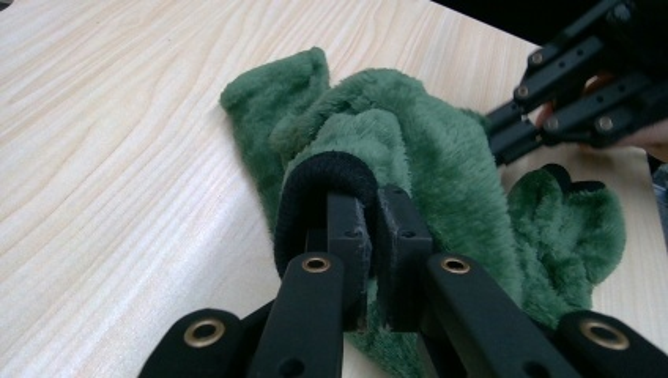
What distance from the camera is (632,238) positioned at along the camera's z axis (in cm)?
23.7

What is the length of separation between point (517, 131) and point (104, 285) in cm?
22.7

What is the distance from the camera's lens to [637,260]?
22.7 cm

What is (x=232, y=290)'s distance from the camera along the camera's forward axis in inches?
6.62

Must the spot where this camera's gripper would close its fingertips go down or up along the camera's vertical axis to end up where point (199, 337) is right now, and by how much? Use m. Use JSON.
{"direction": "down", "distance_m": 0.017}

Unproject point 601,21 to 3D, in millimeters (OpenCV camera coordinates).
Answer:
(143, -90, 181)

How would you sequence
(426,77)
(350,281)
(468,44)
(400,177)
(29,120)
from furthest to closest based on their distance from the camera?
(468,44) → (426,77) → (29,120) → (400,177) → (350,281)

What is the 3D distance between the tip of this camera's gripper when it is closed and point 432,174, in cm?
2.8

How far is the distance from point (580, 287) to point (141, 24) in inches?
13.27

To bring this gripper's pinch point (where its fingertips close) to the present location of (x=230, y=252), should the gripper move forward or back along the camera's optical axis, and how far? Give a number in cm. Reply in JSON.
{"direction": "forward", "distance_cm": 6.4}

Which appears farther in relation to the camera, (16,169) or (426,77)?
(426,77)

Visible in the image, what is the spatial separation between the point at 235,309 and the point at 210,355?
11.9 cm

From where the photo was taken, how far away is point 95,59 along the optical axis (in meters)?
0.231

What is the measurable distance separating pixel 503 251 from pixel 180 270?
0.146 meters

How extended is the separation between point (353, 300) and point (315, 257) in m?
0.014

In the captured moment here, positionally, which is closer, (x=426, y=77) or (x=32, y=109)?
(x=32, y=109)

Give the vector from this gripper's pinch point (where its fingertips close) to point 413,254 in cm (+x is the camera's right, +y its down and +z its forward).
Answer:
(0.8, 0.7, -3.9)

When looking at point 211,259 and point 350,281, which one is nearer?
point 350,281

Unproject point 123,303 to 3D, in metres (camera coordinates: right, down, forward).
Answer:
(-0.097, 0.052, 0.156)

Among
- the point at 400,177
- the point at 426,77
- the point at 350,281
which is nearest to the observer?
the point at 350,281

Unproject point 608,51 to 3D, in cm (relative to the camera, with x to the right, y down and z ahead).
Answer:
(14.6, -7.4, 18.1)

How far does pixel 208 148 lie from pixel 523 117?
19.3 centimetres

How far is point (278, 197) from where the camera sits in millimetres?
193

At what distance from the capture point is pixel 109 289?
15.8cm

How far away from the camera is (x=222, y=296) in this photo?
0.543ft

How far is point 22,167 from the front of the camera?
181 mm

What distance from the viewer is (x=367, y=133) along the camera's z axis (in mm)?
118
